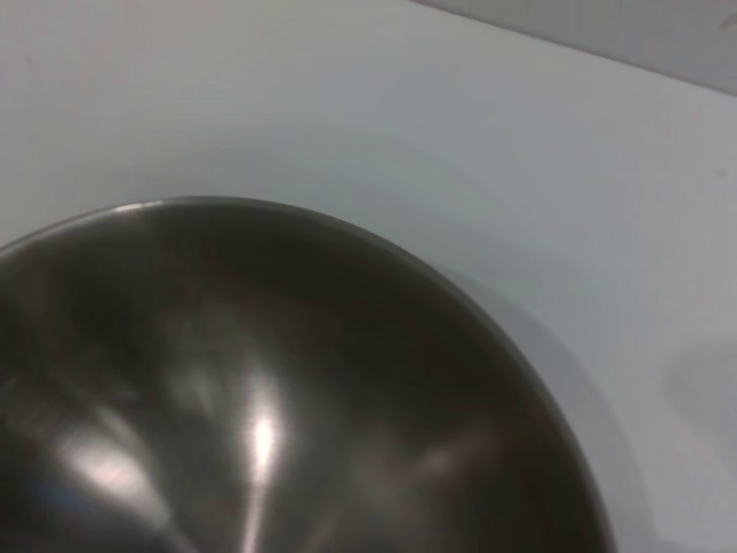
Query: camera to the spot at pixel (696, 122) distance pls
I need it in inches. Leave out the unit.
Result: 10.8
Query: Say the depth of the spot at pixel (504, 98). I need it in inches. Leave out the unit.
Result: 11.3
Query: Depth ordering question: the spot at pixel (303, 78) in front of the spot at pixel (678, 275) relative to the camera? Yes or no?
Result: no
Query: Camera distance of the spot at pixel (671, 90)? I need it in inches. Leave out the unit.
Result: 11.1
Query: what depth is the spot at pixel (118, 118) at
I need it in inches. Leave out the unit.
Result: 12.0
